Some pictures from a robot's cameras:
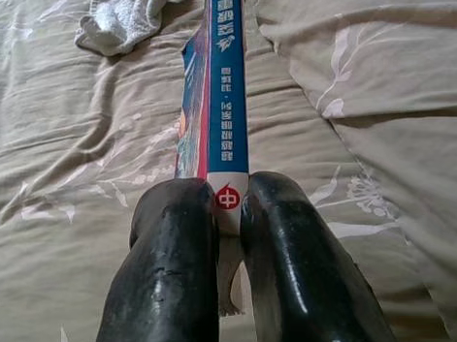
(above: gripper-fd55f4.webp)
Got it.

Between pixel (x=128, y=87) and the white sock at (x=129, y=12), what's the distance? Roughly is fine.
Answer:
Approximately 15 cm.
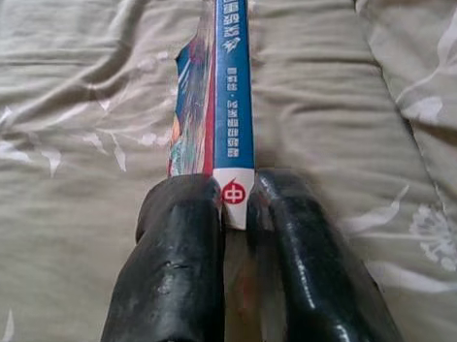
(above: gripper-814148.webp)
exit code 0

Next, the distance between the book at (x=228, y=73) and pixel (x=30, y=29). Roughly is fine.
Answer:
Roughly 38 cm in a straight line.
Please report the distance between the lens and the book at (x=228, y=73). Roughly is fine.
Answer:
I'd say 12 cm.
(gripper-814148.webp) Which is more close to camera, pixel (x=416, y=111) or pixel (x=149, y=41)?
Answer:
Pixel (x=416, y=111).
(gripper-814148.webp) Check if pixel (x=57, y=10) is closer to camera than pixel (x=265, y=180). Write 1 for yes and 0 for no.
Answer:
0
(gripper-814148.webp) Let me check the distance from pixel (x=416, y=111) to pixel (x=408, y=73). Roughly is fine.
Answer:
4 cm
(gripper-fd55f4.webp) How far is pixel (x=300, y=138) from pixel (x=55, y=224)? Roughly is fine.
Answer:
approx 28 cm
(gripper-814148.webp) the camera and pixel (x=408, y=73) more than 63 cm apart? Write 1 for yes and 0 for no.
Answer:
0
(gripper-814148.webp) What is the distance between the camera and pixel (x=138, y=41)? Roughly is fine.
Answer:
Its depth is about 40 cm.
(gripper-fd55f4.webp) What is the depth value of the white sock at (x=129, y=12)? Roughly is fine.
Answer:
Approximately 60 cm.
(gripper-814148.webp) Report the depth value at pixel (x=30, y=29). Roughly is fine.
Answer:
That's 41 cm.
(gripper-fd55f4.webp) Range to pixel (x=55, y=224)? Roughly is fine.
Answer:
Estimated at 41 cm.
